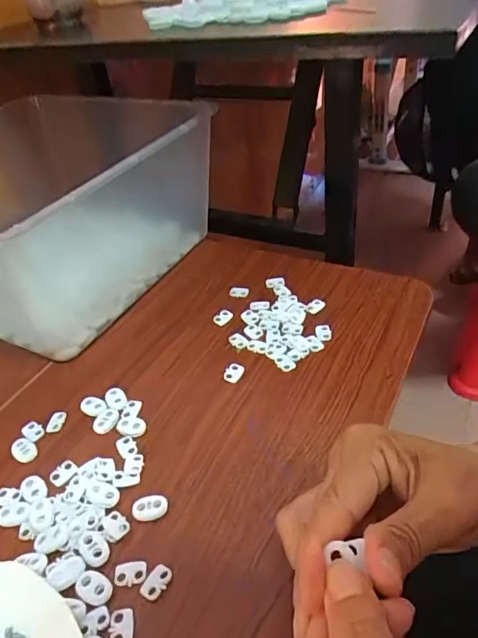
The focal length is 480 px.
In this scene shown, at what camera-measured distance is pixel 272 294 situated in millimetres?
474

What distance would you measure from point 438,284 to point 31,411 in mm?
1328

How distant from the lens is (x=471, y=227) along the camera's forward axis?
25.20 inches

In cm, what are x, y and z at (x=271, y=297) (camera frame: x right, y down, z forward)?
(3.1, -2.1, 47.2)

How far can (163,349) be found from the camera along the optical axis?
0.438 m

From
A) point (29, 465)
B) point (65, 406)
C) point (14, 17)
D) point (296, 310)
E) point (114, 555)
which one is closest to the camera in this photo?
point (114, 555)

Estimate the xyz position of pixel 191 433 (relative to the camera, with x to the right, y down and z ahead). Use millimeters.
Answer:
(-35, 85, 358)

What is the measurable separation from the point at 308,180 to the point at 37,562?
1.819 metres

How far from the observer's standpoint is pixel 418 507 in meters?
0.215

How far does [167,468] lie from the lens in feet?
1.102

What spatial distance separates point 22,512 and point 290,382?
0.692ft

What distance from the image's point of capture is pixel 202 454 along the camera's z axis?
0.342 meters

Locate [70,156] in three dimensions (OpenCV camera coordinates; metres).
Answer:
(-0.235, -0.227, 0.673)

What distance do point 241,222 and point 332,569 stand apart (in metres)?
0.527

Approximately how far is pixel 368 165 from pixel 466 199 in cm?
129.9

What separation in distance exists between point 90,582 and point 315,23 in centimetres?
49.0

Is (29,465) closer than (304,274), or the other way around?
(29,465)

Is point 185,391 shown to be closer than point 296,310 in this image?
Yes

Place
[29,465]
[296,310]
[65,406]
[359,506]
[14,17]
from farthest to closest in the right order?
[14,17] → [296,310] → [65,406] → [29,465] → [359,506]

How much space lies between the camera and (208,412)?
1.219 feet

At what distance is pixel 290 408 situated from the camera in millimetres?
365

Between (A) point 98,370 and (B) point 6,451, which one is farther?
(A) point 98,370

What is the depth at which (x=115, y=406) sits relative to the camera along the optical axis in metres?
0.381
